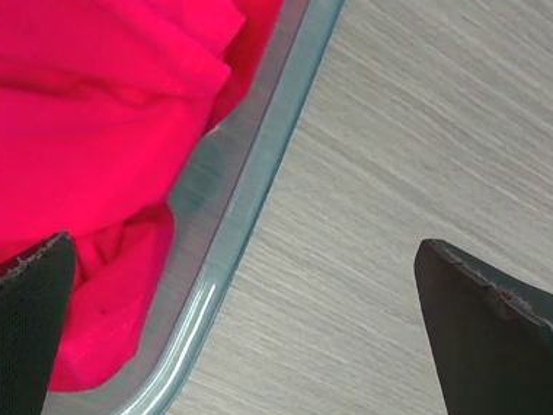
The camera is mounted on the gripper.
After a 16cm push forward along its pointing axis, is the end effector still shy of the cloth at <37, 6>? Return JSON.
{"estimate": false}

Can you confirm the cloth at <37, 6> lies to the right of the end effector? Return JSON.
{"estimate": false}

